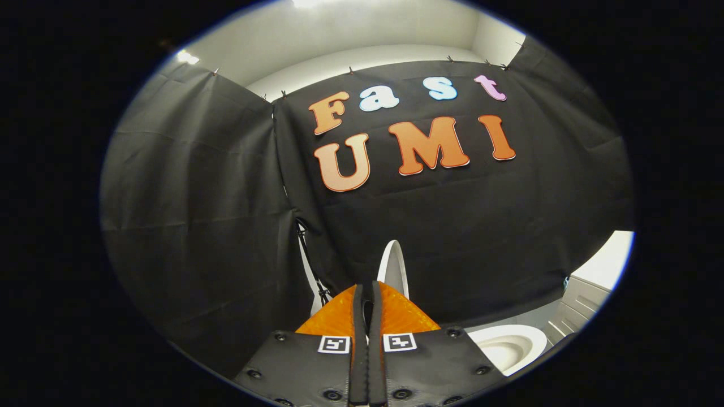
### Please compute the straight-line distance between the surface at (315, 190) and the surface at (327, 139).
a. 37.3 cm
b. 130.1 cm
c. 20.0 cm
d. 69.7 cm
a. 37.3 cm

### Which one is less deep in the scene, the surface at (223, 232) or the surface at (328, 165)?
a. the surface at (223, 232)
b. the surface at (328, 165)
a. the surface at (223, 232)

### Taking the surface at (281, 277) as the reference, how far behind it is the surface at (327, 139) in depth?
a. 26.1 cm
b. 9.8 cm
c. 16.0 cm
c. 16.0 cm

